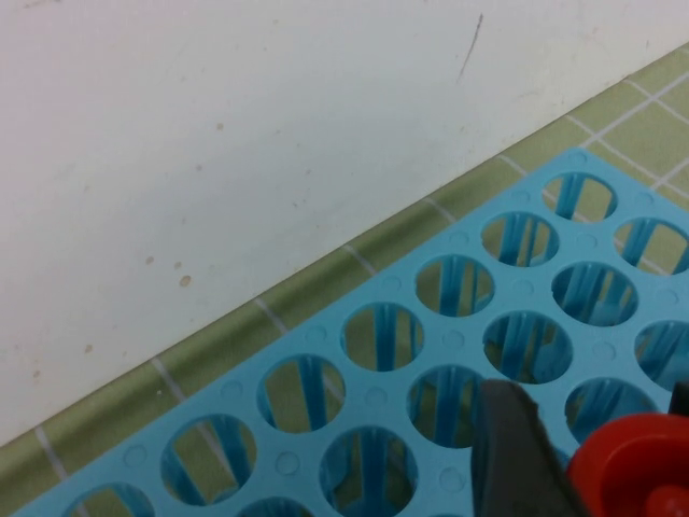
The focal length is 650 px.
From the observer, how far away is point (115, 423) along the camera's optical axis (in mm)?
275

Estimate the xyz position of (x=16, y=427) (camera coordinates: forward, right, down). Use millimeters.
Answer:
(274, -137, 67)

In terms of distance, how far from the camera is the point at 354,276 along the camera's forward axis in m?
0.321

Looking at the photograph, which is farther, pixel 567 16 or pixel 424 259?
pixel 567 16

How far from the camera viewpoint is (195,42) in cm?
22.1

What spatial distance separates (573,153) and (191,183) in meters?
0.163

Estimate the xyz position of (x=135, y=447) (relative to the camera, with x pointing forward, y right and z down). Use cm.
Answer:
(19.3, -6.1, 5.3)

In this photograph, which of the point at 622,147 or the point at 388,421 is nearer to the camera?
the point at 388,421

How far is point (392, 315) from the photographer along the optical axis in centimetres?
23.5

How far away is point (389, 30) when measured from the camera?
0.890 ft

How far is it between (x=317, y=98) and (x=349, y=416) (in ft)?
0.447

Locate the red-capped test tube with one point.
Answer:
(634, 475)

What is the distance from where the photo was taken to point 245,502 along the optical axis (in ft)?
0.580

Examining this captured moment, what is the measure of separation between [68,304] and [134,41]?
10.9cm

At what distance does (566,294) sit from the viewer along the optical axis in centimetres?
25.4

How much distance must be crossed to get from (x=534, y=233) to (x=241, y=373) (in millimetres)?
132

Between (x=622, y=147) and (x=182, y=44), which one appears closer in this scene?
(x=182, y=44)

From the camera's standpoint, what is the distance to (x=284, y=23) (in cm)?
23.8
